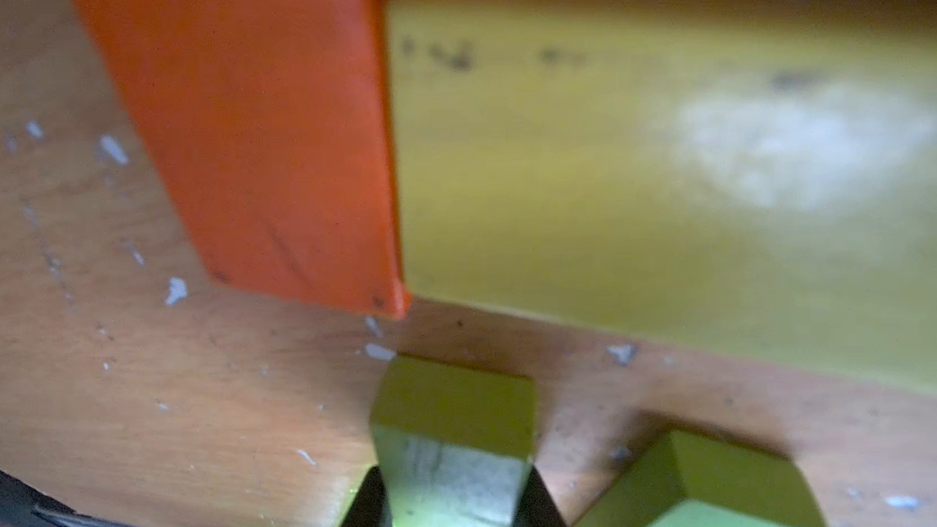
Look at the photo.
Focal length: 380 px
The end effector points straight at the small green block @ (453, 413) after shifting 0 cm to the right and 4 cm up.
